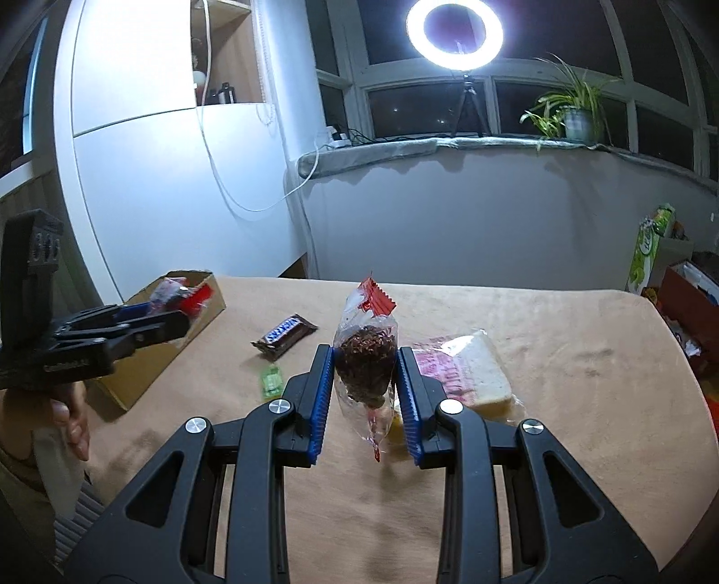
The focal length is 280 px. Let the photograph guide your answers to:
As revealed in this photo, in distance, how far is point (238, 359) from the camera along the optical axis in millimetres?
309

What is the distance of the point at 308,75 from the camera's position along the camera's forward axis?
2.720 ft

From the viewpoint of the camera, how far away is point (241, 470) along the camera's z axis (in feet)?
0.164

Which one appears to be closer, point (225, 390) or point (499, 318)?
point (225, 390)

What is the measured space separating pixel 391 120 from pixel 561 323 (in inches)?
56.10

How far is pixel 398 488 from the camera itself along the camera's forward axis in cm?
15.6

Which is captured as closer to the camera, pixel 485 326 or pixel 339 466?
pixel 339 466

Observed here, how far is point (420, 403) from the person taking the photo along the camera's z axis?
0.080 m

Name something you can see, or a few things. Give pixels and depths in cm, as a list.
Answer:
- tan table (584, 382): 18.7 cm
- green candy (271, 382): 26.8 cm
- wrapped bread slice (468, 369): 20.5 cm
- cardboard box (135, 387): 24.9 cm

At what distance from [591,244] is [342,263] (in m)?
0.808

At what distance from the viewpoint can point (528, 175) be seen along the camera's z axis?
23.13 inches

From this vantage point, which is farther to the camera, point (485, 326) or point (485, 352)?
point (485, 326)

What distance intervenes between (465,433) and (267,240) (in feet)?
2.559

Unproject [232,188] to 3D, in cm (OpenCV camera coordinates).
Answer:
(-32.0, -24.3, 61.4)

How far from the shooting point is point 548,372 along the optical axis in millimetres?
214

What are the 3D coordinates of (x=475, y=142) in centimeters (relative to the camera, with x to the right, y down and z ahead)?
(29.6, -36.6, 60.0)

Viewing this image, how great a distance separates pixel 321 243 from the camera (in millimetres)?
912

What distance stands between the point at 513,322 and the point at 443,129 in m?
1.330
